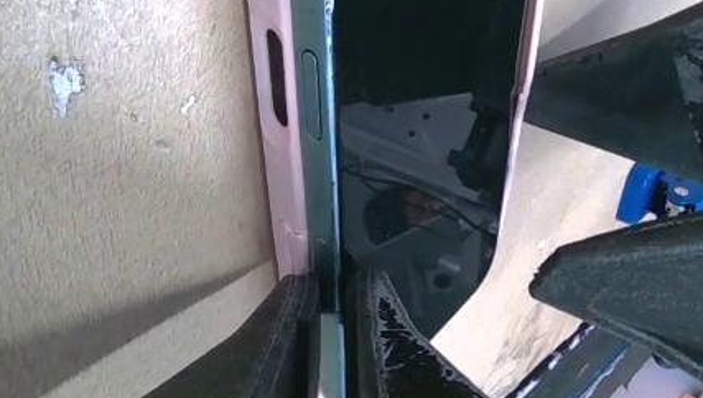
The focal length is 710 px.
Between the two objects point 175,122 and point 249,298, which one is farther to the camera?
point 249,298

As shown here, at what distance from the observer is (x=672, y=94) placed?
19.2cm

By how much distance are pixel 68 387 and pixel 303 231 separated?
0.171 feet

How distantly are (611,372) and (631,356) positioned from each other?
3.0cm

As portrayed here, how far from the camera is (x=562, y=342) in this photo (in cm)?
36.9

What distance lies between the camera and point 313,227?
0.462 ft

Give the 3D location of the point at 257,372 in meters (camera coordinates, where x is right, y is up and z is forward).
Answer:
(-0.012, -0.022, 0.091)

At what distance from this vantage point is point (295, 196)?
137mm

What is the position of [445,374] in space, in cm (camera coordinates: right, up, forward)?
(1.2, -2.2, 9.0)

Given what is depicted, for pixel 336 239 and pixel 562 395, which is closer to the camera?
pixel 336 239

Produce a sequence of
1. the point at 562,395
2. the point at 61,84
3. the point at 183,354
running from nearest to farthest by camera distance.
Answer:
the point at 61,84, the point at 183,354, the point at 562,395

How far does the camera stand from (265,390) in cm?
8.5

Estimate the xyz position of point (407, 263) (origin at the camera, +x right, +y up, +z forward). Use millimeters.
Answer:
(13, -15, 167)

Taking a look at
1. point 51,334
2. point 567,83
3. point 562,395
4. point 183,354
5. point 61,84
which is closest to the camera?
point 61,84

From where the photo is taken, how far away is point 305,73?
122 mm

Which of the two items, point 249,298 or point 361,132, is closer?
point 361,132

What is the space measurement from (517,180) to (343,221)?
0.11 meters

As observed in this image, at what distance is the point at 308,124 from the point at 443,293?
0.08 metres

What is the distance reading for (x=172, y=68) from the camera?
0.12 meters

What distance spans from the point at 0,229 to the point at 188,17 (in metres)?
0.04

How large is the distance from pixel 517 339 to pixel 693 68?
157mm

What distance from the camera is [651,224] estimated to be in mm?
137

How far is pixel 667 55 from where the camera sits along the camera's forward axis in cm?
18.4
